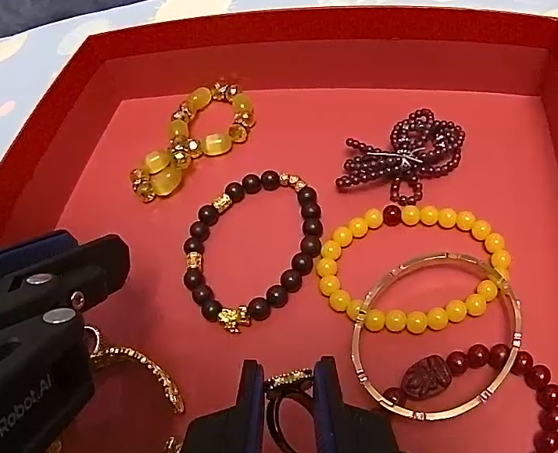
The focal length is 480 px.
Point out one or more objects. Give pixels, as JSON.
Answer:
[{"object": "yellow bead bracelet", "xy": [412, 272]}, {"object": "amber bead bracelet", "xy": [193, 143]}, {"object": "dark bead bracelet", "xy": [255, 252]}, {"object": "clear bangle", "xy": [435, 338]}, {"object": "red bead bracelet", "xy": [555, 417]}]

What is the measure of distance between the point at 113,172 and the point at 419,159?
15.0 centimetres

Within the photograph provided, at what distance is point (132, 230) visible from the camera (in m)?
0.213

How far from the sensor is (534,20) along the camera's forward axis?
18.2cm

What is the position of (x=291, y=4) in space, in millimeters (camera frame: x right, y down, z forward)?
(8, -153, 307)

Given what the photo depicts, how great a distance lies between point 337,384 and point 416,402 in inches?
2.20

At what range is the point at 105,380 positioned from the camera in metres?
0.172

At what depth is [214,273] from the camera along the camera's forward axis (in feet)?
0.628

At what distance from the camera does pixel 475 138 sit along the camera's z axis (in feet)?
0.674

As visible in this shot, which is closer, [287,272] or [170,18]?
[287,272]

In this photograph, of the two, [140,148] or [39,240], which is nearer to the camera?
[39,240]

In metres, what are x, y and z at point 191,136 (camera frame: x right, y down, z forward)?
(-0.045, -0.046, 0.241)

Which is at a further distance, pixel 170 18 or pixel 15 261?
pixel 170 18

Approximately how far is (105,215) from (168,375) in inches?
3.59

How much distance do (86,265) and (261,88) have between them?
15.0 centimetres

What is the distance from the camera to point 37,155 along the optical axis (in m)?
0.210

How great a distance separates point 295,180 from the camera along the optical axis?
20.5cm

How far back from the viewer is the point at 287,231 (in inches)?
7.71
